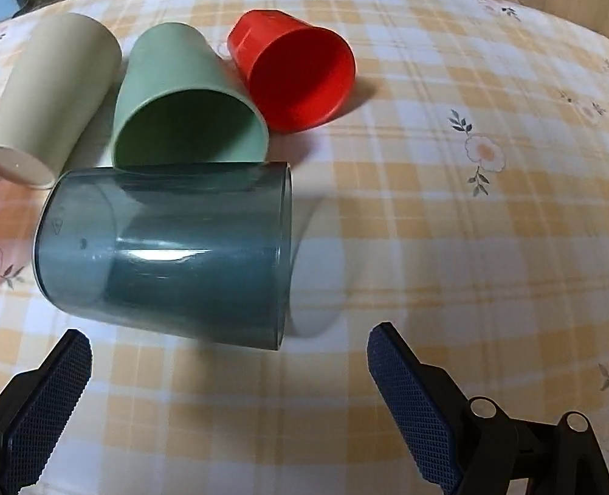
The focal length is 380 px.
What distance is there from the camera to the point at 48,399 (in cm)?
7.2

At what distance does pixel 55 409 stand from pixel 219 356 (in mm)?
88

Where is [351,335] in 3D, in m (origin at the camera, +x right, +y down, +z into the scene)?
(0.022, 0.040, 0.167)

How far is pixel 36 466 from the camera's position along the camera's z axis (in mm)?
60

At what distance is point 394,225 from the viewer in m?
0.195

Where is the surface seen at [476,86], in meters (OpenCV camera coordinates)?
(0.142, -0.123, 0.257)

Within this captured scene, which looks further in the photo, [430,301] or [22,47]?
[22,47]

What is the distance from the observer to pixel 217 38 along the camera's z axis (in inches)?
10.65

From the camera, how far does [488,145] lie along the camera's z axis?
0.746 ft

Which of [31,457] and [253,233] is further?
[253,233]

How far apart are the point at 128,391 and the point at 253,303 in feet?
0.282

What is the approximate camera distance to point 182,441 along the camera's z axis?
0.459ft

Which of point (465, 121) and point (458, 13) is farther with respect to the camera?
point (458, 13)

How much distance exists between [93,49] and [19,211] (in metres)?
0.116

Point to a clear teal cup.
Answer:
(171, 250)

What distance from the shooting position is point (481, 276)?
184 mm

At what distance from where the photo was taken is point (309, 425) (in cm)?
14.8

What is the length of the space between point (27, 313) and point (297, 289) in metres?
0.144
